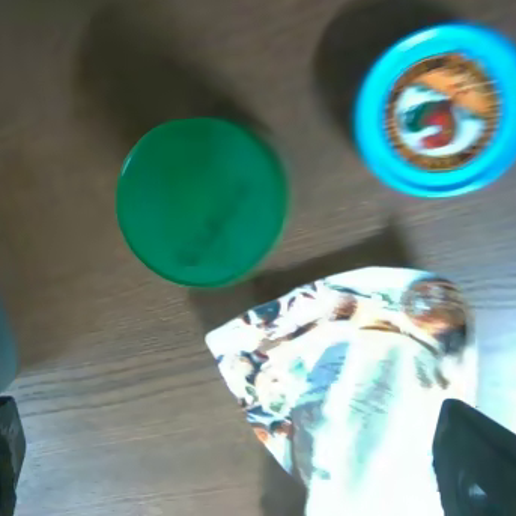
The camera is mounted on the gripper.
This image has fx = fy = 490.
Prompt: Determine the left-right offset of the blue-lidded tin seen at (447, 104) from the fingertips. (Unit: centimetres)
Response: 9.3 cm to the right

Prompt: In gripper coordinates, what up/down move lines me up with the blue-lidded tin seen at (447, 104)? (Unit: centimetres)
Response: 3.9 cm up

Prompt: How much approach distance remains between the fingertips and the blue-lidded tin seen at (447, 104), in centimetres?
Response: 14.6 cm

